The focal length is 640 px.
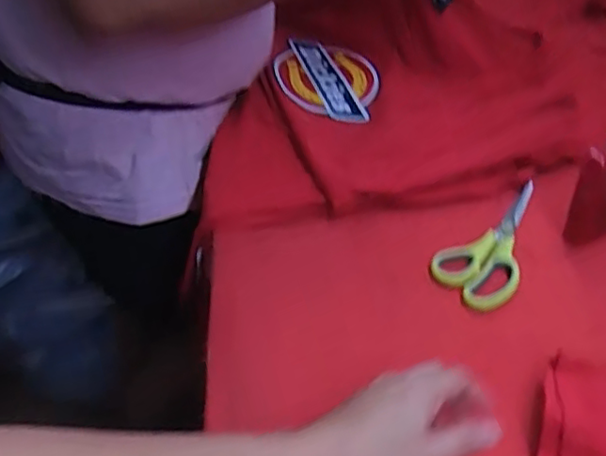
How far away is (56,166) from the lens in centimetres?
70.4

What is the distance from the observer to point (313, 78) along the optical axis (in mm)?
849

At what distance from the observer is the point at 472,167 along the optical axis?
26.50 inches

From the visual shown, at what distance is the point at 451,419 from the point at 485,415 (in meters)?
0.03

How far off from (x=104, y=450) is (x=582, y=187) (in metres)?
0.44

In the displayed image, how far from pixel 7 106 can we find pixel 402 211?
0.44m

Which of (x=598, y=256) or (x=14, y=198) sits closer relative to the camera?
(x=598, y=256)

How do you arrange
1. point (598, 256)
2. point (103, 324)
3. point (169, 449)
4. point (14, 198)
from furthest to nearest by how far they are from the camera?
1. point (103, 324)
2. point (14, 198)
3. point (598, 256)
4. point (169, 449)

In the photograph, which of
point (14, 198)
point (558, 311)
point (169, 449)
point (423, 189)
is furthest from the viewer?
point (14, 198)

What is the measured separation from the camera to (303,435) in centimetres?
36.4

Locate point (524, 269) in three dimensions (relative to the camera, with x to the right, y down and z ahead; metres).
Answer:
(0.198, 0.037, 0.572)

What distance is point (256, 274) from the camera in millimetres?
616

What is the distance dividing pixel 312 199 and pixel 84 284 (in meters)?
0.81

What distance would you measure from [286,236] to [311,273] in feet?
0.16

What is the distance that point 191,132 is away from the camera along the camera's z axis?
0.74 metres

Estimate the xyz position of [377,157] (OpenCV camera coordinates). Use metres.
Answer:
(0.079, -0.074, 0.673)

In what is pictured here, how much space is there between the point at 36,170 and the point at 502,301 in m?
0.53

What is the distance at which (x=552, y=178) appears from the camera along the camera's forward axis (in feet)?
2.20

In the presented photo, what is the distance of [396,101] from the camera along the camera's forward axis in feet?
2.49

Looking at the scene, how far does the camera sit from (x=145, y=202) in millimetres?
728

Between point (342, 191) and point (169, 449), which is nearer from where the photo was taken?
point (169, 449)

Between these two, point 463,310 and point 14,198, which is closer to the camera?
point 463,310

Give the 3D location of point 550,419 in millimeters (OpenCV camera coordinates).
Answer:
(169, 130, 436)
